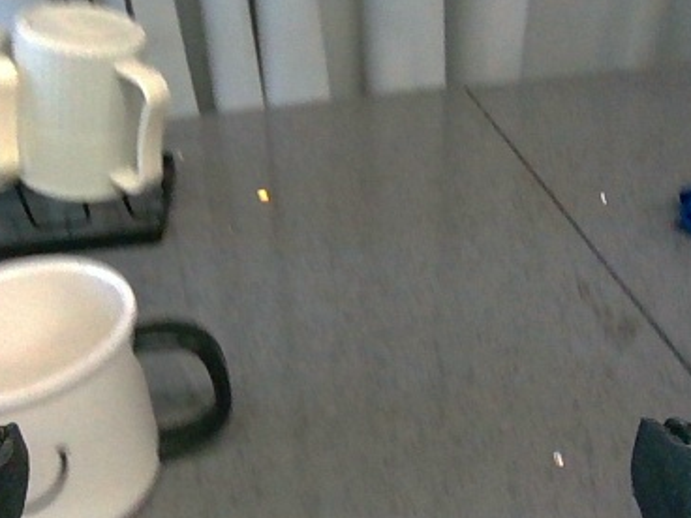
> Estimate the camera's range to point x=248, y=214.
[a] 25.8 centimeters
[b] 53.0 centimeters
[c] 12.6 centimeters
[b] 53.0 centimeters
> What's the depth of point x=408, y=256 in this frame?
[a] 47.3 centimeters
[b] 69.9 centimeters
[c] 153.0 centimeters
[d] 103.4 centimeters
[a] 47.3 centimeters
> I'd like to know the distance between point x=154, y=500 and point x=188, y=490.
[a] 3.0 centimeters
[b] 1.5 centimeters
[b] 1.5 centimeters
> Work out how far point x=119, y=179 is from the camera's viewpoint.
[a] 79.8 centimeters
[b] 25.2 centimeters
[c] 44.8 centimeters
[c] 44.8 centimeters
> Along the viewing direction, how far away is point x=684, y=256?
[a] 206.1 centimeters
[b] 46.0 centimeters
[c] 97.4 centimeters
[b] 46.0 centimeters
